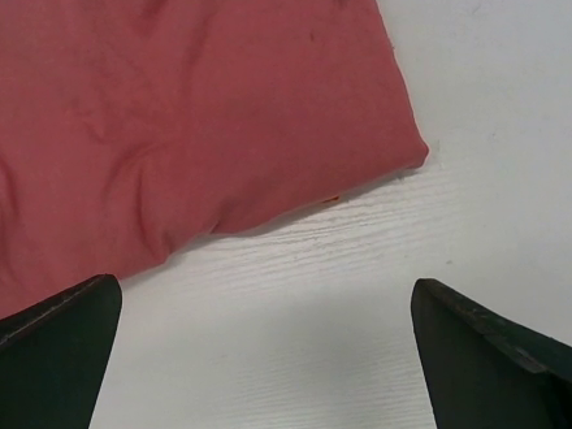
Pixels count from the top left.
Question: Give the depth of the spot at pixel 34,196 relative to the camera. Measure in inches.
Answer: It's about 12.0 in away.

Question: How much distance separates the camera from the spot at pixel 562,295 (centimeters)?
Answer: 31.1 cm from the camera.

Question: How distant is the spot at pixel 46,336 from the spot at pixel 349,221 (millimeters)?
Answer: roughly 243 mm

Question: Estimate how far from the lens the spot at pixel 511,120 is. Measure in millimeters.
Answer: That's 324 mm.

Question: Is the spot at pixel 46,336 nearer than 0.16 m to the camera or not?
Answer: Yes.

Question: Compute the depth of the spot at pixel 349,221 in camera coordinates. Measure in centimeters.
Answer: Close to 32.9 cm.

